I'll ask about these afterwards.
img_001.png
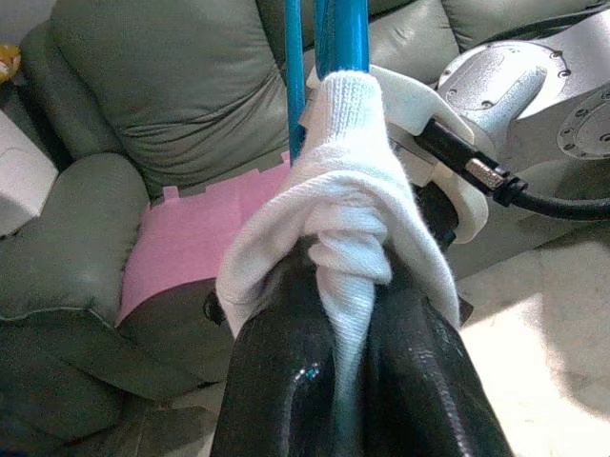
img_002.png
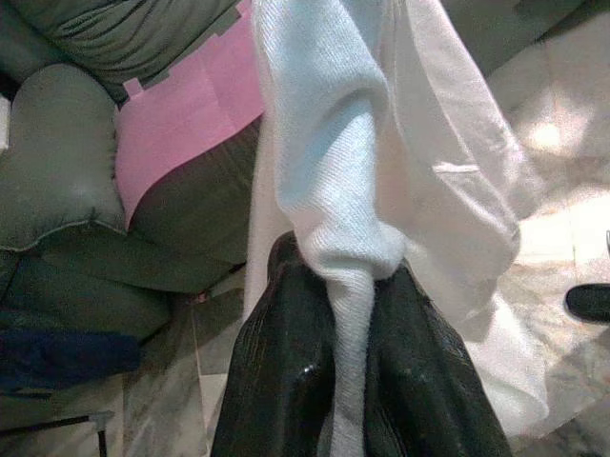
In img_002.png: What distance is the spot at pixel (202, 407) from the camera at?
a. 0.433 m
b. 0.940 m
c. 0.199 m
b
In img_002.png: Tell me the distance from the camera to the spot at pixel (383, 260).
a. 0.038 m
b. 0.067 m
b
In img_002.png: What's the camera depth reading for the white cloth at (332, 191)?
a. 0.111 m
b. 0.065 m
b
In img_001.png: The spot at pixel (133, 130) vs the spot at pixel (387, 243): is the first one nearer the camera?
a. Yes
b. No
b
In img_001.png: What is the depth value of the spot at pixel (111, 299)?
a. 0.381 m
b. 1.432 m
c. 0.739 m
c
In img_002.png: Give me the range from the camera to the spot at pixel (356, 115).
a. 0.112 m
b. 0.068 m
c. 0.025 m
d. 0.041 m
b
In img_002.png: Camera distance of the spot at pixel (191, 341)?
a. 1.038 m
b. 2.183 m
a
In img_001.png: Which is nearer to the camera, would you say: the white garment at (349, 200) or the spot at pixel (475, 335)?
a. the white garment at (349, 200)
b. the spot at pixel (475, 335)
a
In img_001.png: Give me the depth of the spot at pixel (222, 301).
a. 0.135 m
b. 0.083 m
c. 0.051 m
b
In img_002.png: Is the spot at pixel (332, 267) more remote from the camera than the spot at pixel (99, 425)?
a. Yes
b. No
b
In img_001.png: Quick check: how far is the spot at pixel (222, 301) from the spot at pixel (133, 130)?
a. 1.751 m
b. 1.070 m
b
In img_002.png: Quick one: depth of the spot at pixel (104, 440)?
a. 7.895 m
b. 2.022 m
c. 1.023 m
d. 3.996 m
c
